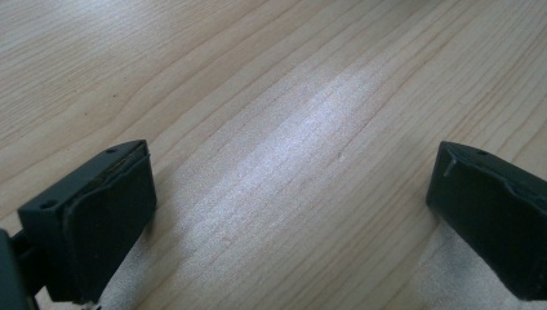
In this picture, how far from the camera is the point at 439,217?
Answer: Roughly 9.7 cm
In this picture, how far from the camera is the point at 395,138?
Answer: Roughly 10.8 cm
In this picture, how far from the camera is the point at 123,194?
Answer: Roughly 6.9 cm
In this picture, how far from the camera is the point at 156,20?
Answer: Roughly 12.9 cm
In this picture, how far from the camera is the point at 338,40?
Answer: Roughly 12.6 cm
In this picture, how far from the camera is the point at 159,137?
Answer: Roughly 10.6 cm
